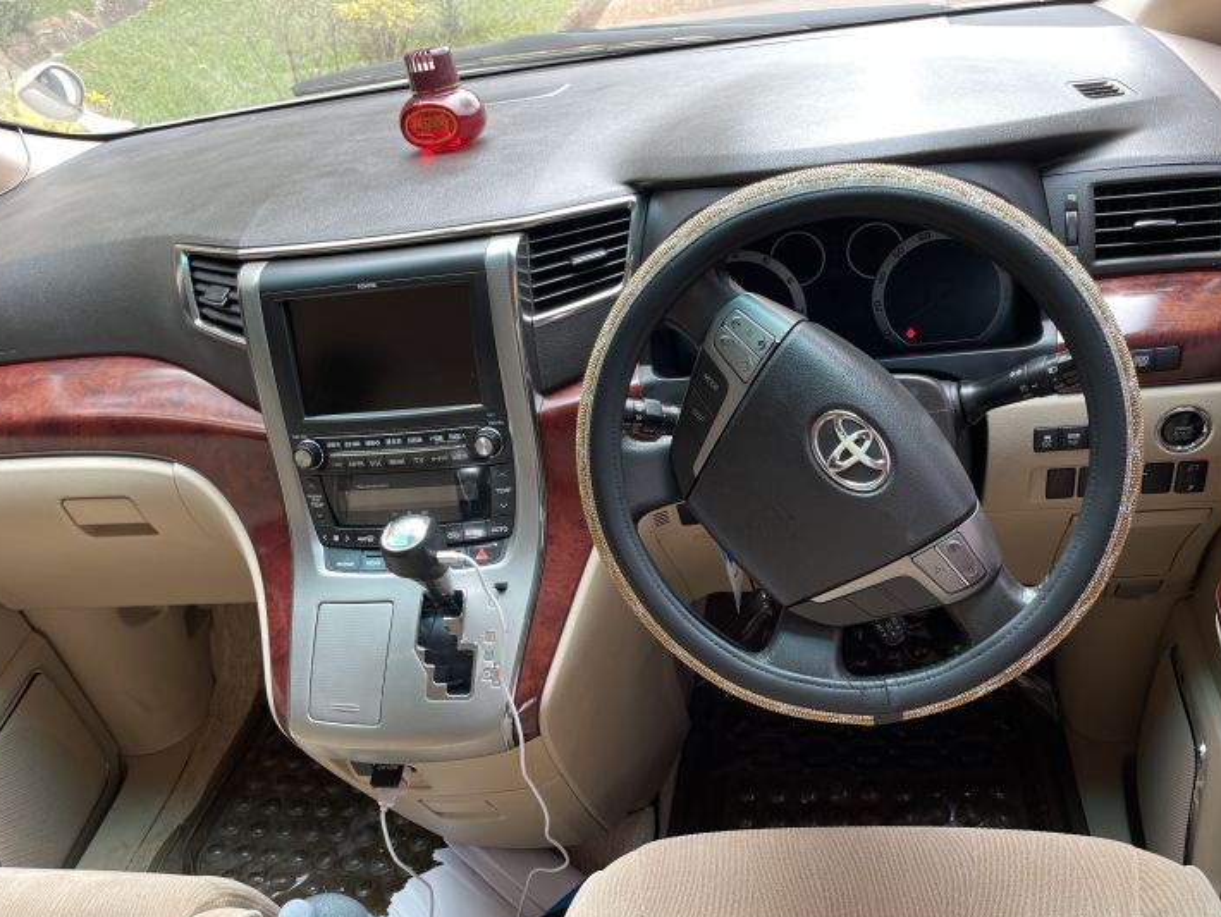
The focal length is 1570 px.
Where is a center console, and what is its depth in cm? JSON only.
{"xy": [386, 453], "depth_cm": 138.8}
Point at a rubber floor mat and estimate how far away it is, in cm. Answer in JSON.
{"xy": [874, 771], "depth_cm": 181.9}
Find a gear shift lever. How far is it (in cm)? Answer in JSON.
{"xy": [418, 556], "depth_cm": 123.3}
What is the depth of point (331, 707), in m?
1.390
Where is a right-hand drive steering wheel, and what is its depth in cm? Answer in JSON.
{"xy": [845, 460], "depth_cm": 110.2}
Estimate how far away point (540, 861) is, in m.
1.701
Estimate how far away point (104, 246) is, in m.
1.527
